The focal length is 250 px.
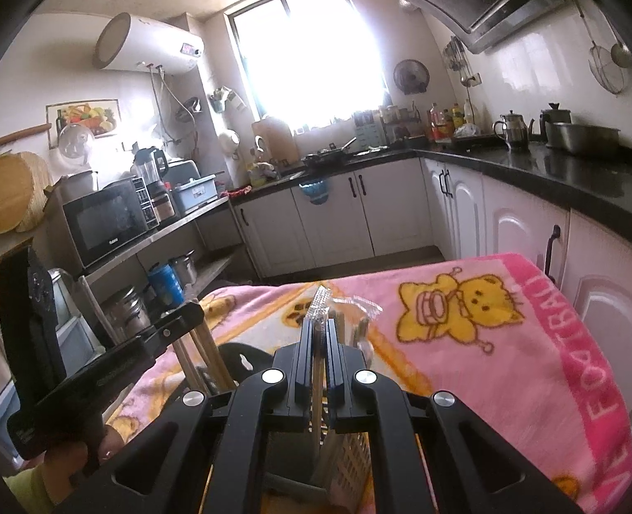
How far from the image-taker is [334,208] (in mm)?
1565

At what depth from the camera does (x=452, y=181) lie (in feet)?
2.971

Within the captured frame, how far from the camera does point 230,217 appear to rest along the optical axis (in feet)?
5.534

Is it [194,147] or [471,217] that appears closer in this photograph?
[471,217]

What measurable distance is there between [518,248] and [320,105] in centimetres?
191.6

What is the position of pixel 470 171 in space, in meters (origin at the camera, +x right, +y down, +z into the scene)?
(0.505, -0.283, 0.686)

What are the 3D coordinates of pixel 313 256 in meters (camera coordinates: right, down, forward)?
(-0.016, -0.003, 1.742)

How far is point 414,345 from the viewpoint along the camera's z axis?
0.319 m

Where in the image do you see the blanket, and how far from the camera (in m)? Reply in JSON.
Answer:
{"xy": [485, 344], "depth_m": 0.267}

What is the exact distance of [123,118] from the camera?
43.67 inches

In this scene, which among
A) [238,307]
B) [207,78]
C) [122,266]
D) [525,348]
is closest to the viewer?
[525,348]

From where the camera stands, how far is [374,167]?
1417mm

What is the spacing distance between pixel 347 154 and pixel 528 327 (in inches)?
59.55

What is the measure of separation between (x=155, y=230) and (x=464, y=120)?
1928 mm

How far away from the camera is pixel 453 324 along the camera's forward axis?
325 mm

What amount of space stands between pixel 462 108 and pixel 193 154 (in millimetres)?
2057

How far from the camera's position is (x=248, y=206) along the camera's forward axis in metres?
1.660

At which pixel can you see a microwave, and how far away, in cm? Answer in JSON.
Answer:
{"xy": [110, 223], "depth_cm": 76.8}

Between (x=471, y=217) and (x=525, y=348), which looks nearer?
(x=525, y=348)
